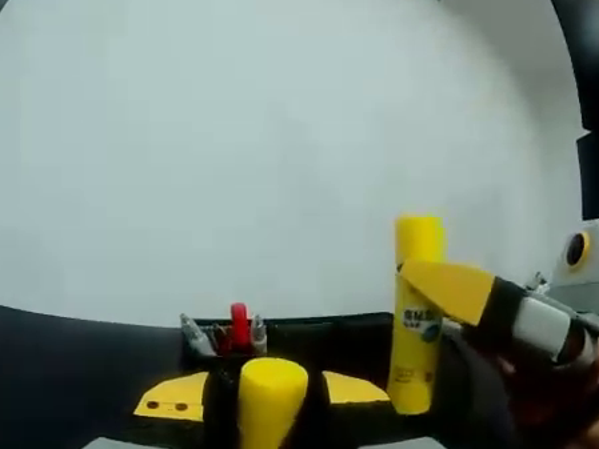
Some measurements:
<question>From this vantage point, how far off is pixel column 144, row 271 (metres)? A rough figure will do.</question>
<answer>0.44 m</answer>
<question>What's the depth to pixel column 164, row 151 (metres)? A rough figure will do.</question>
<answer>0.46 m</answer>
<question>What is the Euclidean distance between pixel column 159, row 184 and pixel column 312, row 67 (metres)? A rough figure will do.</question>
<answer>0.45 m</answer>
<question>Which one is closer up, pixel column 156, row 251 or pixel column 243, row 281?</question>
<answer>pixel column 156, row 251</answer>
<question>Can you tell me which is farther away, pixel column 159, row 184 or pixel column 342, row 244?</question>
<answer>pixel column 342, row 244</answer>
